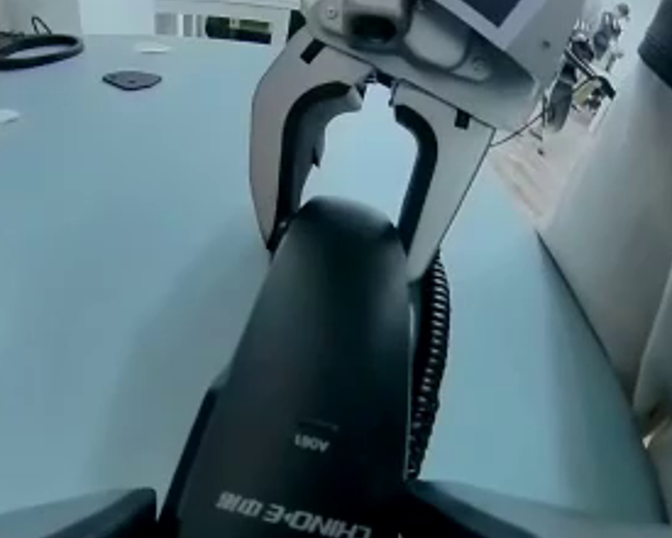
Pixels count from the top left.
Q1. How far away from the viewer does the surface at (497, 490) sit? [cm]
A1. approximately 13.9 centimetres

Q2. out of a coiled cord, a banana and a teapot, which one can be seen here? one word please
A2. cord

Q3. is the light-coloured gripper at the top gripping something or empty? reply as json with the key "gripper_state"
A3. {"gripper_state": "gripping"}

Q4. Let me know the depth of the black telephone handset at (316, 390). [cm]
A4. approximately 10.3 centimetres

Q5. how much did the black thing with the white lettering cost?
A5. can't tell from the photo

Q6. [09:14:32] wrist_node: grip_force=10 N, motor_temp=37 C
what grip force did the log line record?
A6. 10 N

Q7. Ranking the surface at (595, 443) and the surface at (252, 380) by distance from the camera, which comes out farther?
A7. the surface at (595, 443)

